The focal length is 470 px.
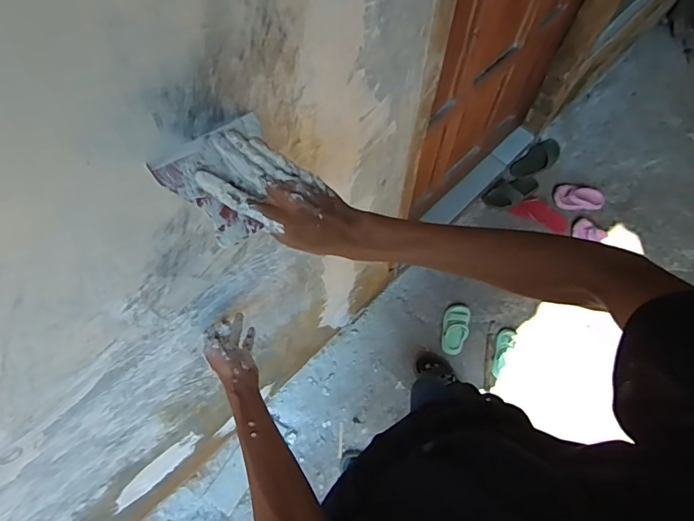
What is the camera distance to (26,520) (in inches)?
31.16

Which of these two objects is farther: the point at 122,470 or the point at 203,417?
the point at 203,417

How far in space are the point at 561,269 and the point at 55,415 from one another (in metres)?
0.641

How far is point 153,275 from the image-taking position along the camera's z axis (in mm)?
561

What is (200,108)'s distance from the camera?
1.410 ft

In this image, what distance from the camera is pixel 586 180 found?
74.45 inches

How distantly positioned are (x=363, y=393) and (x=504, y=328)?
54.1 centimetres

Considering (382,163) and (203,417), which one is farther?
(203,417)

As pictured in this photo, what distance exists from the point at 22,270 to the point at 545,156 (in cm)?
184.0

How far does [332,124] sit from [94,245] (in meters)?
0.323

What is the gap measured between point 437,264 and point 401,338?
3.774 ft

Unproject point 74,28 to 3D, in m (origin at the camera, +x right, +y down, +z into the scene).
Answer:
(-0.173, -0.147, 0.301)

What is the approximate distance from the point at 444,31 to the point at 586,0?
935mm

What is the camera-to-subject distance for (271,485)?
0.515 meters

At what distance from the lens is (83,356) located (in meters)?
0.571

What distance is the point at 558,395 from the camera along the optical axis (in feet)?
4.911

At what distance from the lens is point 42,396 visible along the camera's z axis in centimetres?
57.2

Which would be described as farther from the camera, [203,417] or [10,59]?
[203,417]

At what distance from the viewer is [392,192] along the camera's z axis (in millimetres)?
982

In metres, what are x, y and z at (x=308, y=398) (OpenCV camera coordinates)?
(-0.129, 0.457, 1.564)

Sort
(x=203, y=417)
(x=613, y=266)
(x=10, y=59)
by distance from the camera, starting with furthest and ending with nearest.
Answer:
(x=203, y=417) → (x=613, y=266) → (x=10, y=59)

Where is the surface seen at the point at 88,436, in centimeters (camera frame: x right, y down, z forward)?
(-40.2, 27.4, 73.5)

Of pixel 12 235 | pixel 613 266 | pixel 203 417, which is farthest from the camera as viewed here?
pixel 203 417
